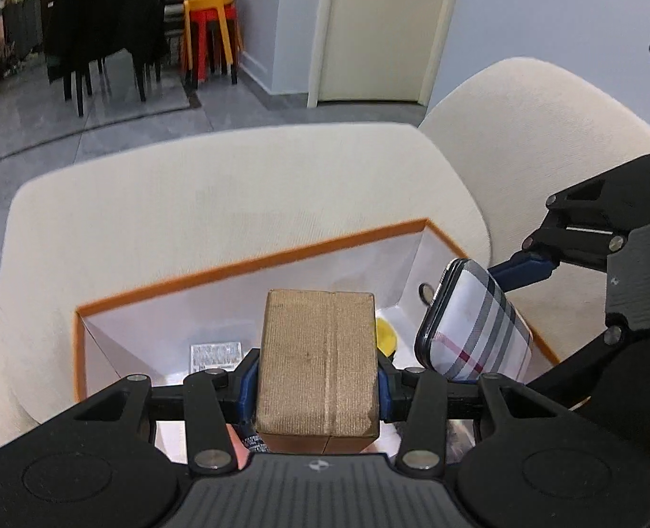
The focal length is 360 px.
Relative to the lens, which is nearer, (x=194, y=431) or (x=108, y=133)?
(x=194, y=431)

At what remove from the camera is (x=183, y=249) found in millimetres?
317

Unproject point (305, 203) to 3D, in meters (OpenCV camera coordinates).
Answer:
(-0.021, -0.065, 0.379)

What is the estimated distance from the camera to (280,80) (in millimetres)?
1651

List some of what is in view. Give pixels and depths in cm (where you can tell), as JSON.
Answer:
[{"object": "cream sofa cushion", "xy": [221, 201], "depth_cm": 35.4}, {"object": "plaid case", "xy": [473, 325]}, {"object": "small printed packet", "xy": [216, 355]}, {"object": "gold-brown box", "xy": [316, 358], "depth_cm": 11.8}]

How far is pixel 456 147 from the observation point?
1.581 ft

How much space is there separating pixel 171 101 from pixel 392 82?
4.208ft

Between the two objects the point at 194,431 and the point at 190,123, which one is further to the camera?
the point at 190,123

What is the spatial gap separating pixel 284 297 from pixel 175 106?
74.78 inches

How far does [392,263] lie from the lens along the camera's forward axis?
31.7 cm

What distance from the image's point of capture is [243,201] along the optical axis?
36.1 centimetres

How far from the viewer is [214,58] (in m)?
1.93

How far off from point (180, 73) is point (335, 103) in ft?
3.83

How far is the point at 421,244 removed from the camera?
0.32m

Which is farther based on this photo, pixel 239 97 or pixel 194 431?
pixel 239 97

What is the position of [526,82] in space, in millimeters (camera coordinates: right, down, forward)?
(279, -254, 388)

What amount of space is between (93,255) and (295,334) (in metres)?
0.28

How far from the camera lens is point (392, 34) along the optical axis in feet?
5.46
